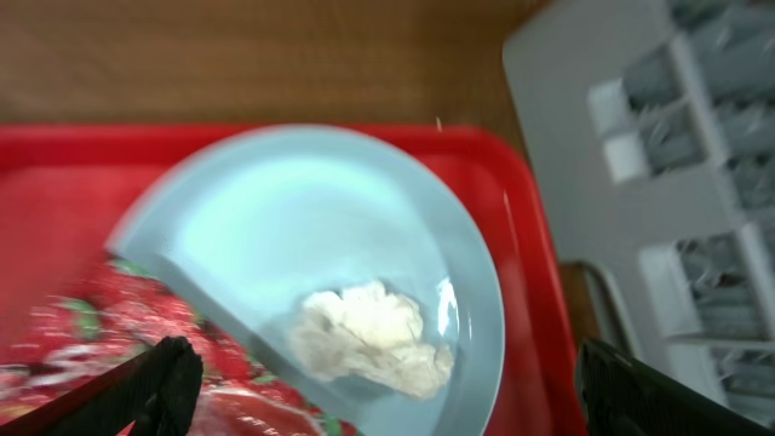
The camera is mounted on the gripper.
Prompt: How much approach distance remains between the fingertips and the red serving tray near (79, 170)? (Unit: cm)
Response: Something like 9.0 cm.

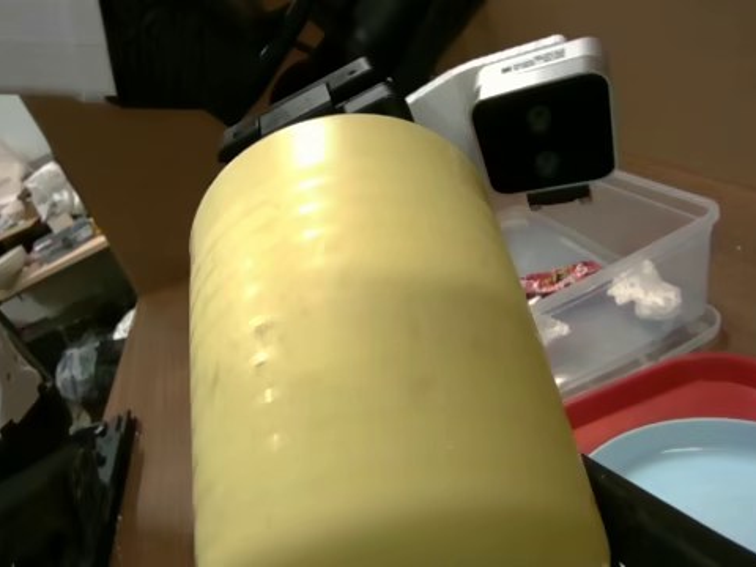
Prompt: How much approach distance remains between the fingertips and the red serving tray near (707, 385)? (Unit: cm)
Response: Something like 23.1 cm.

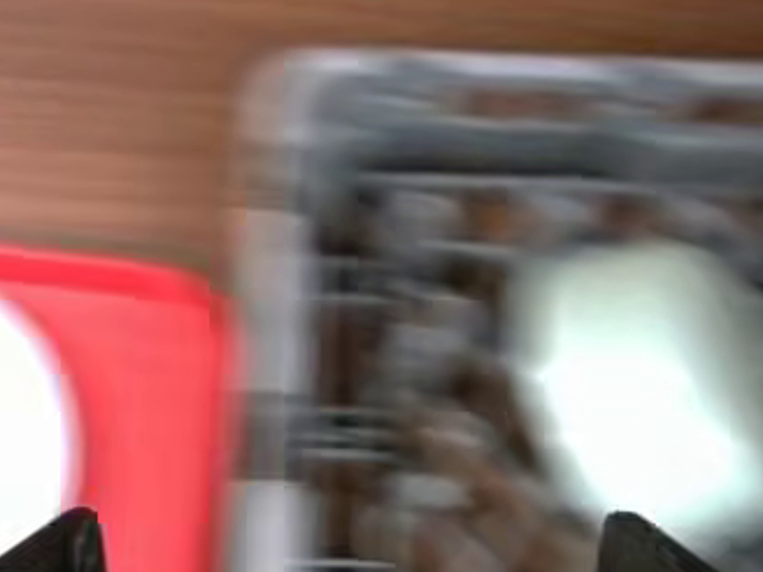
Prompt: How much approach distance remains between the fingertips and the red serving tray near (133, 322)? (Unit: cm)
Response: Something like 24.0 cm.

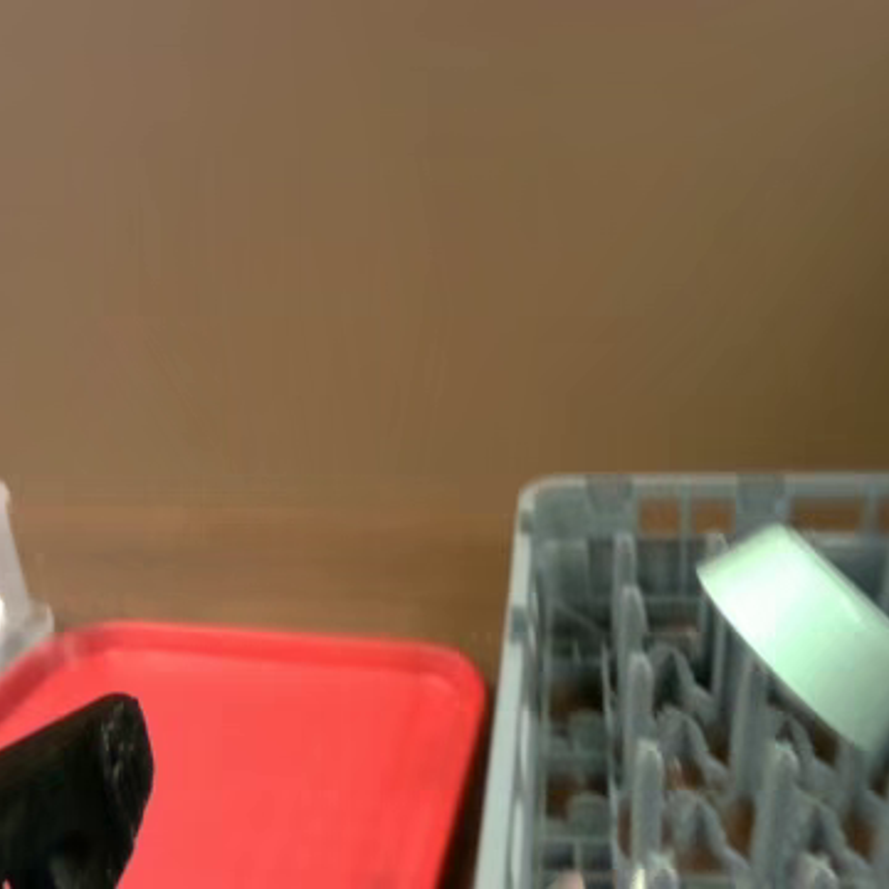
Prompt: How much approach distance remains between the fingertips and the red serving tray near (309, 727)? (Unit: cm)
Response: Something like 27.4 cm.

